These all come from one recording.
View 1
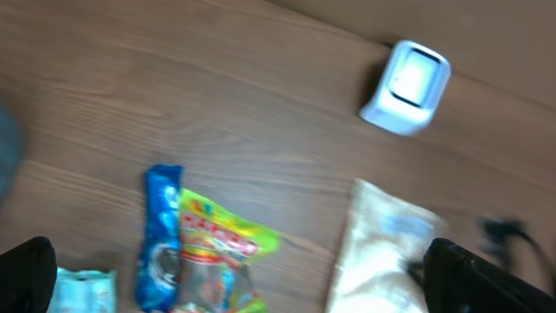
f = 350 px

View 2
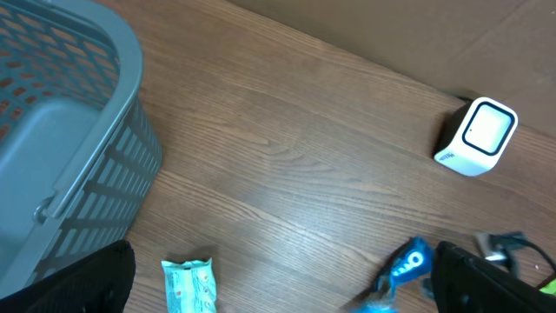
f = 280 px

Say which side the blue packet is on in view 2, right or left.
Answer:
right
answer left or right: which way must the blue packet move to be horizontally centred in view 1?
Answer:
right
